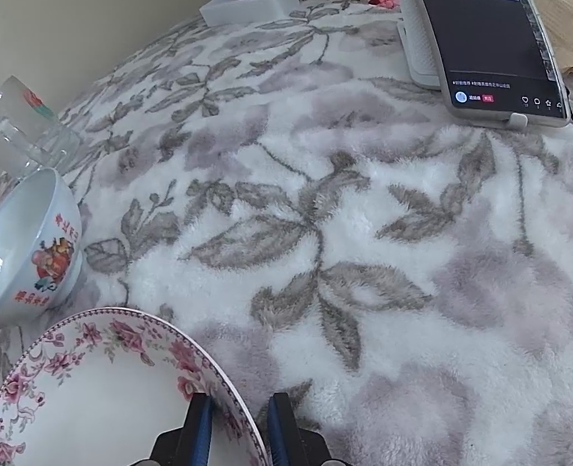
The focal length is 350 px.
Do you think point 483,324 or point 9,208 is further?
point 9,208

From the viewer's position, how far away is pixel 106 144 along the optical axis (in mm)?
282

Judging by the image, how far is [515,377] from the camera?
9.6 cm

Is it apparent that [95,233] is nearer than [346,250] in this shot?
No

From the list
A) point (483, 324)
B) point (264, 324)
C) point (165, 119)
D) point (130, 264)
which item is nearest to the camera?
point (483, 324)

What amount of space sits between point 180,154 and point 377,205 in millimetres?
136

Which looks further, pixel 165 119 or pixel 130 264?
pixel 165 119

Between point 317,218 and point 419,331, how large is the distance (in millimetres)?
67

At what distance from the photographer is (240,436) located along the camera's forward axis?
9.8 cm

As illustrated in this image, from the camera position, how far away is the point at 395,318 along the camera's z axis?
0.121 meters

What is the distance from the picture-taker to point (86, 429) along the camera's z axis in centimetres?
12.8

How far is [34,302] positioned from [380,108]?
224 mm

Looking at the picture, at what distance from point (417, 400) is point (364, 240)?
0.068 m

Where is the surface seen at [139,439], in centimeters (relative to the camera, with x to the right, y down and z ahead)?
(-6.3, 8.7, 11.9)

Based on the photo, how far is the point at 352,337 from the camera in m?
0.122

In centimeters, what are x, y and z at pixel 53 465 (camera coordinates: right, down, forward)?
(-12.0, 11.6, 11.9)

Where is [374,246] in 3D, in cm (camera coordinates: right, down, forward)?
(3.7, 0.4, 14.1)

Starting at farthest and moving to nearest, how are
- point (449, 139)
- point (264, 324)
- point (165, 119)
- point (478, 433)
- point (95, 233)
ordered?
point (165, 119) > point (95, 233) > point (449, 139) > point (264, 324) > point (478, 433)

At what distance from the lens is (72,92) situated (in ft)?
1.518

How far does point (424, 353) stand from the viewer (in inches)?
4.36

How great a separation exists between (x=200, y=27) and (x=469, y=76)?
36.7cm

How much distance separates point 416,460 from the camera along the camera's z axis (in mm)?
90

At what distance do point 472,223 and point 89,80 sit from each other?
1.875 feet
